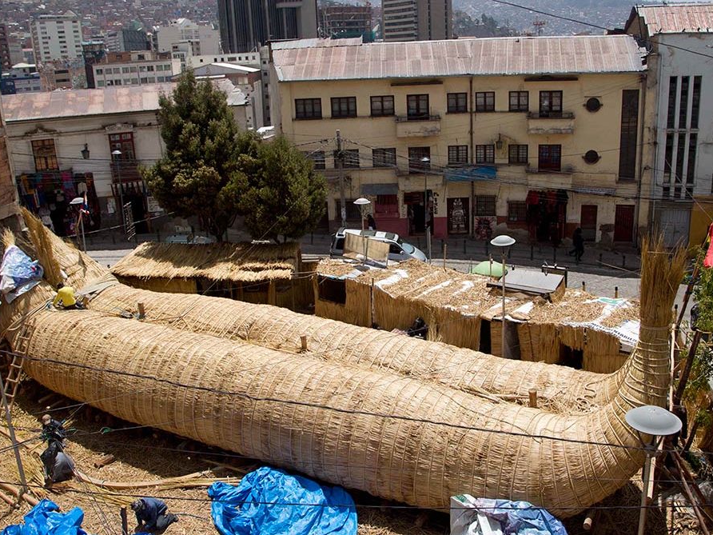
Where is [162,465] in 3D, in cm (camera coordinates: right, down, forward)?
(-413, 423, 1582)

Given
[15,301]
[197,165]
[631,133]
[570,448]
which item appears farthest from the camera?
[631,133]

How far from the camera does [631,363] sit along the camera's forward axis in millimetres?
12600

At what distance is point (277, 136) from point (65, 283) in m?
13.0

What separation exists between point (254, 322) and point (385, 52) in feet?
78.4

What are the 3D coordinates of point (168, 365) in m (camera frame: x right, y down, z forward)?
(-4.08, 2.13, 16.08)

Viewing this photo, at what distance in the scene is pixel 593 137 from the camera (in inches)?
1406

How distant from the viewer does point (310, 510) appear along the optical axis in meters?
13.6

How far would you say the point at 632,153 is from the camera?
116 ft

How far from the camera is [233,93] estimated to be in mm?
43673

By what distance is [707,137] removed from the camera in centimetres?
3383

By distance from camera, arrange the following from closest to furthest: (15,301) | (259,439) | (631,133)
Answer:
1. (259,439)
2. (15,301)
3. (631,133)

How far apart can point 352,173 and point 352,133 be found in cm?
207

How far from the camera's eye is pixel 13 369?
18966 mm

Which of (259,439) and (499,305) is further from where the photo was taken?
(499,305)

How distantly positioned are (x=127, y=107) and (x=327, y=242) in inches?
503

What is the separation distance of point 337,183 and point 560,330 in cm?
2128

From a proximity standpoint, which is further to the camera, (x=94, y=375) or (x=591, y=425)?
(x=94, y=375)

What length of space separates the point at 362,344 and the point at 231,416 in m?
3.62

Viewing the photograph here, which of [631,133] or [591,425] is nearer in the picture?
[591,425]

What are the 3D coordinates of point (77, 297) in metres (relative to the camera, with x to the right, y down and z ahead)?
(-7.46, 0.81, 19.86)

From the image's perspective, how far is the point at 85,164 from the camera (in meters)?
38.2

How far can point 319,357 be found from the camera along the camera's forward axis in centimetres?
1685
